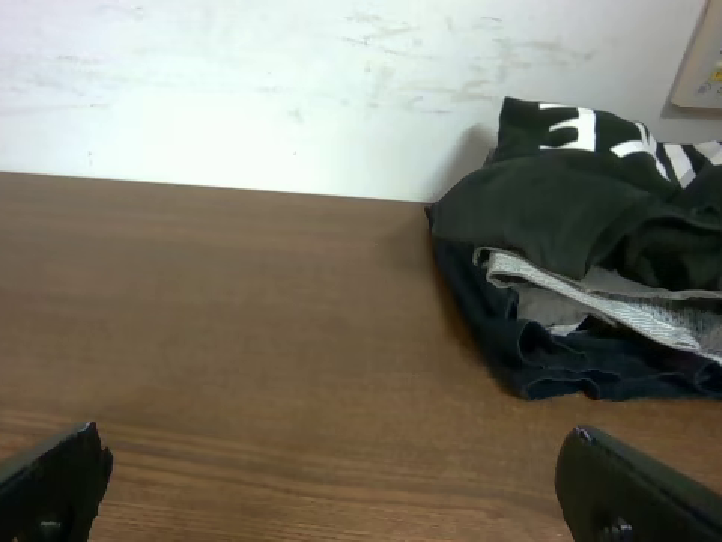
[INFO] the spot at (57, 200) farther than the spot at (248, 505) by: 11.7 inches
[INFO] the spot at (32, 154) vs the spot at (12, 506) depth delta: 21.3 inches
[INFO] closest to lens, the spot at (18, 125) or the spot at (36, 362): The spot at (36, 362)
[INFO] Euclidean distance the spot at (12, 506) to the spot at (18, 125): 26.8 inches
[INFO] the spot at (653, 56) camera range: 21.1 inches
[INFO] dist the spot at (32, 154) to the spot at (36, 362): 15.7 inches
